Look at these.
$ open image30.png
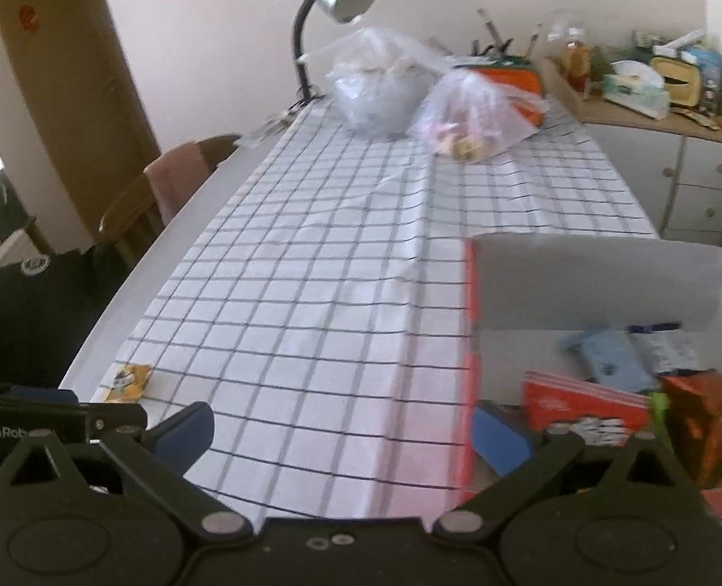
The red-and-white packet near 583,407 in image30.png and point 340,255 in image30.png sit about 344 mm from each other.
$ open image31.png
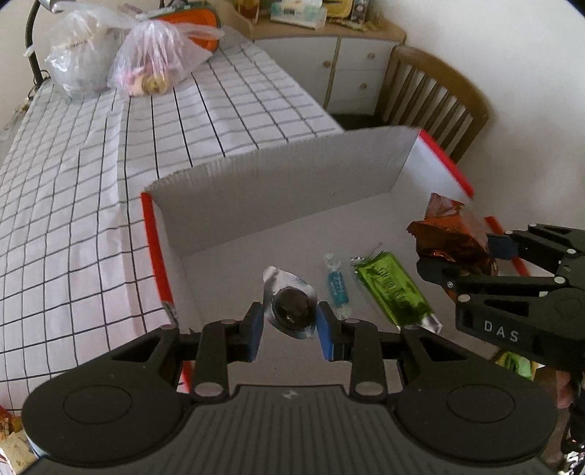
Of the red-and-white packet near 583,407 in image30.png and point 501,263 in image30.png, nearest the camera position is the red-and-white packet near 583,407 in image30.png.
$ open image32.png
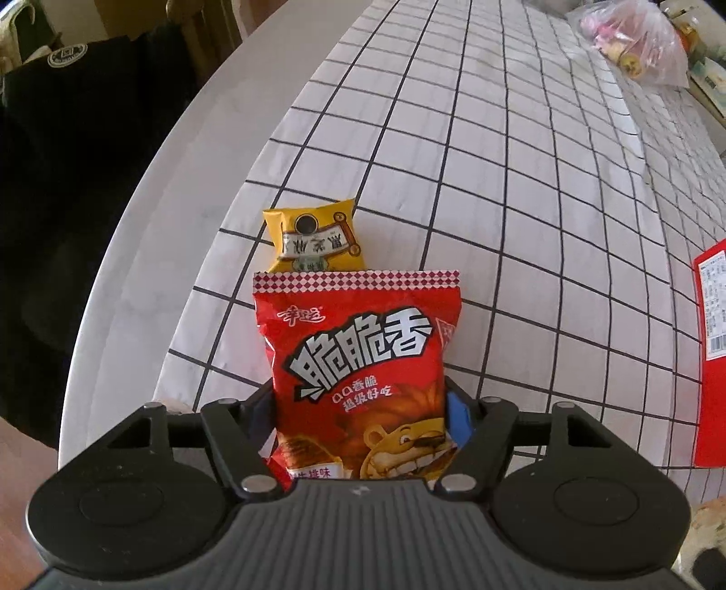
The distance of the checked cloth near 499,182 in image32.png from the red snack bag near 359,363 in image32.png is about 169 mm.
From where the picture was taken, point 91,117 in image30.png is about 1918 mm away.
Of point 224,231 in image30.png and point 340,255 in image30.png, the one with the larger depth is point 224,231 in image30.png.
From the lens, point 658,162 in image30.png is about 723 mm away.
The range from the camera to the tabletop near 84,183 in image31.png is 312 mm.
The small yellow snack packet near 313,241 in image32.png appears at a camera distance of 166 mm.
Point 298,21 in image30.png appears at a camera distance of 804 mm.
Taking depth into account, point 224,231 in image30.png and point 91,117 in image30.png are 2194 mm apart.
